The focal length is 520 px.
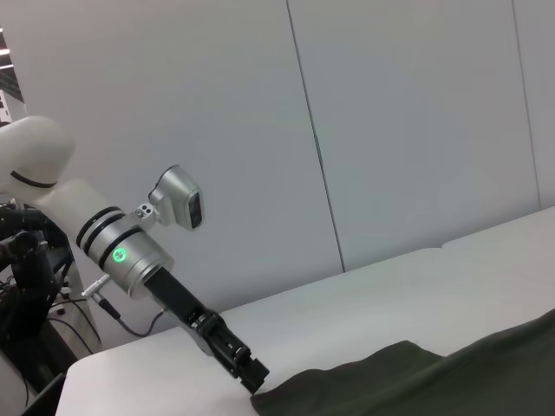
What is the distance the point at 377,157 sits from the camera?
86.1 cm

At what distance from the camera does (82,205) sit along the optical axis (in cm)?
51.8

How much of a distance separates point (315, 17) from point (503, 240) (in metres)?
0.455

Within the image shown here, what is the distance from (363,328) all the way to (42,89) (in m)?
0.536

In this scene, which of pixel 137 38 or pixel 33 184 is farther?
pixel 137 38

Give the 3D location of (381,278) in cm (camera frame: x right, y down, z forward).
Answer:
(15.1, 10.4, 79.9)

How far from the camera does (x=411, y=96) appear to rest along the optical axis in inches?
33.78

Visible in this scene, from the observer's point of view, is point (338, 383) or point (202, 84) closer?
point (338, 383)

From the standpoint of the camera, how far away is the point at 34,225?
1.546 m

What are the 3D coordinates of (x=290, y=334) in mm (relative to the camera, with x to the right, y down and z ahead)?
(10, 161, 679)

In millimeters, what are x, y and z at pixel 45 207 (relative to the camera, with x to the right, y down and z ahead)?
(-231, -2, 517)

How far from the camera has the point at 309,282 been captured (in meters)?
0.869

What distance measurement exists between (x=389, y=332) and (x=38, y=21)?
611 millimetres

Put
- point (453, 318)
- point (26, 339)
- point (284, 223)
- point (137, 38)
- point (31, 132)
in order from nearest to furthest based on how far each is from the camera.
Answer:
point (31, 132) → point (453, 318) → point (137, 38) → point (284, 223) → point (26, 339)

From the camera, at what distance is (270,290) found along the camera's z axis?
0.856m

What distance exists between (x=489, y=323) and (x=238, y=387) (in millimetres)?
286

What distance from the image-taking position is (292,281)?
86.3cm

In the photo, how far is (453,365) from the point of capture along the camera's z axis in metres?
0.502

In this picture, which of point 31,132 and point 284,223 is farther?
point 284,223

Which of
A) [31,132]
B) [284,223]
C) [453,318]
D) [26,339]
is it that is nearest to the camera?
[31,132]

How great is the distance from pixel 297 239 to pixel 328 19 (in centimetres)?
34.5

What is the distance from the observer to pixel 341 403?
19.15 inches

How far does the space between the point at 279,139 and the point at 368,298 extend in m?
0.276
